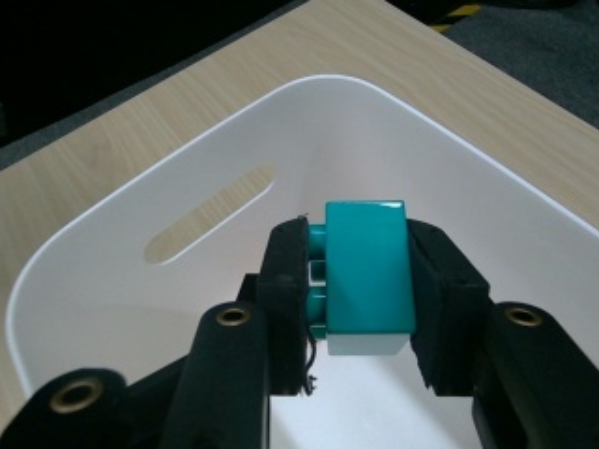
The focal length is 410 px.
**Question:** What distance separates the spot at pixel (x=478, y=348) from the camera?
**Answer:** About 7.3 cm from the camera.

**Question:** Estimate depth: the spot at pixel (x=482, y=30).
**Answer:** Estimated at 134.4 cm.

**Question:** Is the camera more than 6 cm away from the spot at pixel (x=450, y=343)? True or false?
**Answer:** true

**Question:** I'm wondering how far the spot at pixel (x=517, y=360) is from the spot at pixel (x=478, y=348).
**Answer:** They're about 1.6 cm apart.

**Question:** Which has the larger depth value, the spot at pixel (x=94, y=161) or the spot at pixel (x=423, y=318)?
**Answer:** The spot at pixel (x=94, y=161) is more distant.

